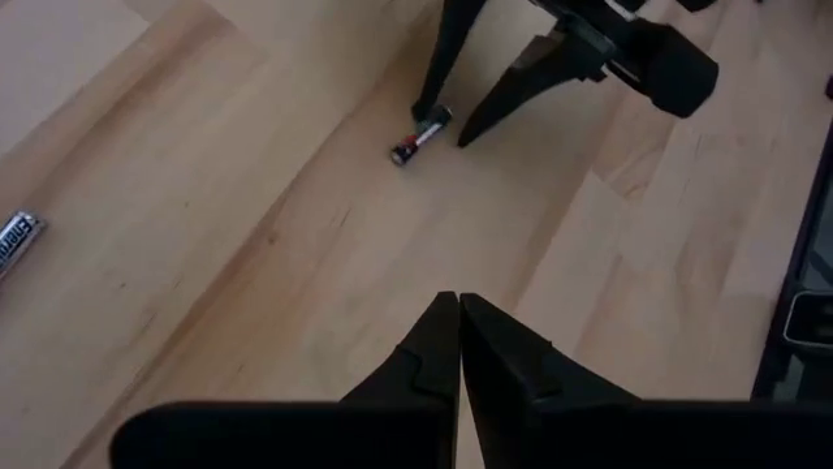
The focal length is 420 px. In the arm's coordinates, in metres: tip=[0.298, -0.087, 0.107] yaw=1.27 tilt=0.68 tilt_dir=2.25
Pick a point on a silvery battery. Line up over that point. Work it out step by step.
Silvery battery: pixel (24, 226)
Spot straight below the gripper: (351, 317)
Gap right in the image ≈ -0.130 m
Gap up in the image ≈ 0.034 m
Image right, in the arm's axes = (cos(yaw), sin(yaw)) = (cos(1.27), sin(1.27)) = (0.296, 0.955)
Image up, in the arm's axes = (-sin(yaw), cos(yaw)) = (-0.955, 0.296)
Move = gap right × image right + gap up × image up = -0.130 × (0.296, 0.955) + 0.034 × (-0.955, 0.296) = (-0.071, -0.114) m
Goal = tip + move = (0.298, -0.087) + (-0.071, -0.114) = (0.227, -0.201) m
Length of the move = √((-0.071)² + (-0.114)²) = 0.134 m
Lined up to begin with (within 0.02 m)? 0.134 ≥ 0.02, so no
